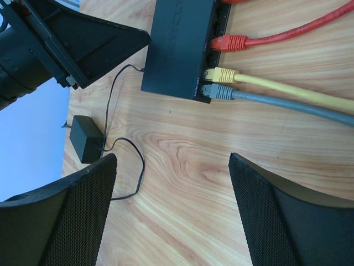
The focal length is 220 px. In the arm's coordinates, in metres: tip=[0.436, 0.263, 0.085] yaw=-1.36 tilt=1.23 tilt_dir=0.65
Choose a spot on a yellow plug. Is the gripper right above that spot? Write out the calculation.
Yellow plug: at (221, 74)
Where the gripper would land: (233, 162)
Gap right in the image ≈ 0.006 m, after correcting for the viewing angle (in raw pixels, the point is left of the landing spot)
Gap up in the image ≈ 0.076 m
Image right, in the arm's axes = (cos(yaw), sin(yaw)) = (cos(-1.36), sin(-1.36)) = (0.209, -0.978)
Image up, in the arm's axes = (-sin(yaw), cos(yaw)) = (0.978, 0.209)
Move = gap right × image right + gap up × image up = 0.006 × (0.209, -0.978) + 0.076 × (0.978, 0.209) = (0.076, 0.010) m
New position = tip + move = (0.436, 0.263) + (0.076, 0.010) = (0.512, 0.273) m
Length of the move = √(0.076² + 0.010²) = 0.077 m
Lined up (within 0.02 m)? 0.077 ≥ 0.02, so no
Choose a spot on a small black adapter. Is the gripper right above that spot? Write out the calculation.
Small black adapter: at (85, 139)
Where the gripper would land: (233, 162)
Gap right in the image ≈ -0.285 m
Gap up in the image ≈ 0.046 m
Image right, in the arm's axes = (cos(yaw), sin(yaw)) = (cos(-1.36), sin(-1.36)) = (0.209, -0.978)
Image up, in the arm's axes = (-sin(yaw), cos(yaw)) = (0.978, 0.209)
Move = gap right × image right + gap up × image up = -0.285 × (0.209, -0.978) + 0.046 × (0.978, 0.209) = (-0.015, 0.288) m
New position = tip + move = (0.436, 0.263) + (-0.015, 0.288) = (0.421, 0.551) m
Length of the move = √((-0.015)² + 0.288²) = 0.288 m
Lined up (within 0.02 m)? 0.288 ≥ 0.02, so no
